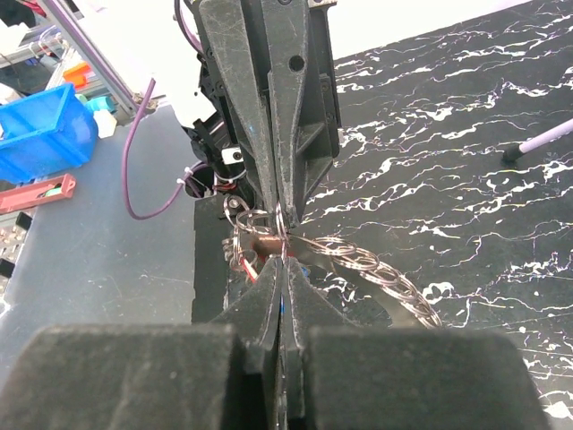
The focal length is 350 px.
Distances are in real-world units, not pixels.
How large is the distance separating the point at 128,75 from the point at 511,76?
77.1cm

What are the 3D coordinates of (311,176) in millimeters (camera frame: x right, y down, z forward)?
(14, -23, 198)

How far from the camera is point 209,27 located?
17.4 centimetres

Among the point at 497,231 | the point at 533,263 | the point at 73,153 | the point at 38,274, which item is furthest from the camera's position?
the point at 73,153

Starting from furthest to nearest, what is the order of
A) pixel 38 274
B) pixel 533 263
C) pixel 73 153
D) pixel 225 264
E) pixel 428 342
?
pixel 73 153, pixel 38 274, pixel 225 264, pixel 533 263, pixel 428 342

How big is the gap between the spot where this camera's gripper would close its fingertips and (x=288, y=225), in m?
0.018

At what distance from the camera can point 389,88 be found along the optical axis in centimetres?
65.5

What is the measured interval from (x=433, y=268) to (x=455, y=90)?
0.343 metres

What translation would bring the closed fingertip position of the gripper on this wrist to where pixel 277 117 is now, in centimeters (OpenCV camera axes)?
(-0.3, -6.7, 1.7)

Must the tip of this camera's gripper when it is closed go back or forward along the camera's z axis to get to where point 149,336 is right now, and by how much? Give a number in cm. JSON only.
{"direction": "back", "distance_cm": 11.6}

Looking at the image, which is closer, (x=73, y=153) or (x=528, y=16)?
(x=528, y=16)

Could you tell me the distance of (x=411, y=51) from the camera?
2.276 feet

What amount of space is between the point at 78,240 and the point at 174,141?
27.1 centimetres

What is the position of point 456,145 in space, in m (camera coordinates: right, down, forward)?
(0.265, -0.114, 0.547)

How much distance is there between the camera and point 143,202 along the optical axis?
666mm

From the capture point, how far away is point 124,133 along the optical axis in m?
0.808

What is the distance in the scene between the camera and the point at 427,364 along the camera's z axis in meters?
0.031

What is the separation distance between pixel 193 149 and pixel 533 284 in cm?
49.6

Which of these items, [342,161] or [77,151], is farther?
[77,151]

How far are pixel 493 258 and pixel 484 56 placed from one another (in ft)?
1.336

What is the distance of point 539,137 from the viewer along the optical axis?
0.459 metres

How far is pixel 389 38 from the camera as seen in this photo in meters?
0.733

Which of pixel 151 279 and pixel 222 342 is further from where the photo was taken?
pixel 151 279

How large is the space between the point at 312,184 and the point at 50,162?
787mm

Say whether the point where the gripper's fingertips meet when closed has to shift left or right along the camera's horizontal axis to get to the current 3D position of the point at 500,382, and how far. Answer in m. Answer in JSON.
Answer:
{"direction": "right", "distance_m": 0.020}

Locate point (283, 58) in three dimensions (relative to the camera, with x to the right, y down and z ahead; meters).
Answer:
(-0.002, -0.078, 0.172)

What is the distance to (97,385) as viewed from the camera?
30 millimetres
